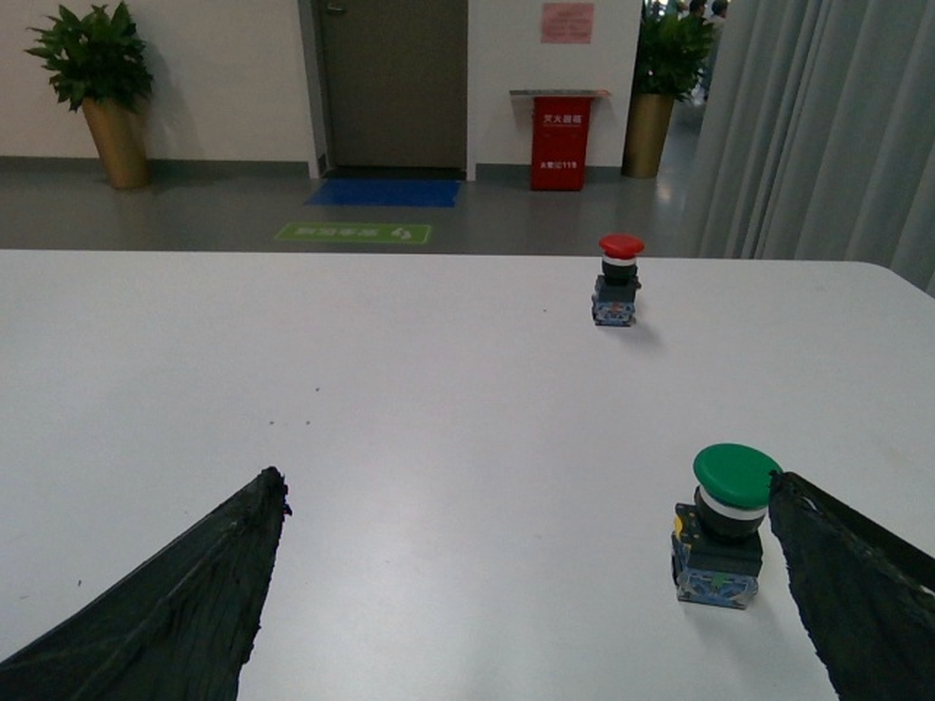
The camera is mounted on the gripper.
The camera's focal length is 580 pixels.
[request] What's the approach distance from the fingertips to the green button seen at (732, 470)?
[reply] About 109 millimetres.
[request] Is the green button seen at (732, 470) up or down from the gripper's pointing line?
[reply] Down.
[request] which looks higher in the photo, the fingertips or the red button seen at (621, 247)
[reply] The red button seen at (621, 247).
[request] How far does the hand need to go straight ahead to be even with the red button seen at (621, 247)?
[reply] About 394 millimetres.
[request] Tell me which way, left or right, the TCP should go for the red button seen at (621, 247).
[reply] Right.
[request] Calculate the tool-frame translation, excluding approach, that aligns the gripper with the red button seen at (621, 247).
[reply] 119 millimetres right; 95 millimetres down.
